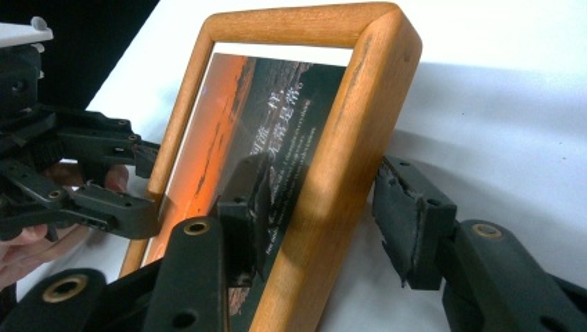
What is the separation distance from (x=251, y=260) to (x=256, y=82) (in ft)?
0.265

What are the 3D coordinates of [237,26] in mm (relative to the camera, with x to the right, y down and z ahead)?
(-26, -64, 139)

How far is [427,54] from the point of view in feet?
0.485

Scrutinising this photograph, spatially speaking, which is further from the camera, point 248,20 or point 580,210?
point 248,20

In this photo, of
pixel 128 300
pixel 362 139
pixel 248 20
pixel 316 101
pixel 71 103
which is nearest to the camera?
pixel 128 300

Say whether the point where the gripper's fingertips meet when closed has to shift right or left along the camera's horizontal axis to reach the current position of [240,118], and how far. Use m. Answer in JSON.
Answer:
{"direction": "left", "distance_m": 0.032}

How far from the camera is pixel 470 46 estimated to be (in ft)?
0.447

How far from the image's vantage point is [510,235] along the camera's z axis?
2.53 inches

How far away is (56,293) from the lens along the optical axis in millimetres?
54

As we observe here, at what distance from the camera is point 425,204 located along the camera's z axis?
6.8cm

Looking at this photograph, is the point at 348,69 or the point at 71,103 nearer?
the point at 348,69

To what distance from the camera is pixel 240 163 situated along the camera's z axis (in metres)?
0.091

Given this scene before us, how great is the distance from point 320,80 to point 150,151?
133 mm

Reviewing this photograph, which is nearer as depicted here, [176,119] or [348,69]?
[348,69]

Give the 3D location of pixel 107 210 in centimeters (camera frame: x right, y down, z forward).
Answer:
(-9.1, 2.2, 14.7)

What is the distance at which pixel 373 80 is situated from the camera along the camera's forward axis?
89 millimetres

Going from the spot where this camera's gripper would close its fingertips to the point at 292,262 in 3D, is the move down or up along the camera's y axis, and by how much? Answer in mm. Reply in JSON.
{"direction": "down", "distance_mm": 20}

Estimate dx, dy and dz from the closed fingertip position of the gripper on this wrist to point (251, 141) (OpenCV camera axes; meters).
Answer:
(-0.026, -0.016, 0.009)

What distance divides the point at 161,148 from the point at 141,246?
0.055 m

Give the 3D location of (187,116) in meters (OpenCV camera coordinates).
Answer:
(-0.057, -0.026, 0.161)

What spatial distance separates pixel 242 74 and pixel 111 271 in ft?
0.623

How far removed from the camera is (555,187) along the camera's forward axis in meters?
0.098

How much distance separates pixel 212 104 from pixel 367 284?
0.108 m

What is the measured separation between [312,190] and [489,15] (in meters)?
0.124

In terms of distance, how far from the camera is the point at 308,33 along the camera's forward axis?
11.0 centimetres

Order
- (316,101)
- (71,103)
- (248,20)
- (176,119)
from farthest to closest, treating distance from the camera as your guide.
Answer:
(71,103)
(176,119)
(248,20)
(316,101)

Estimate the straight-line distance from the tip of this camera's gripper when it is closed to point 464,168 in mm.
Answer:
58
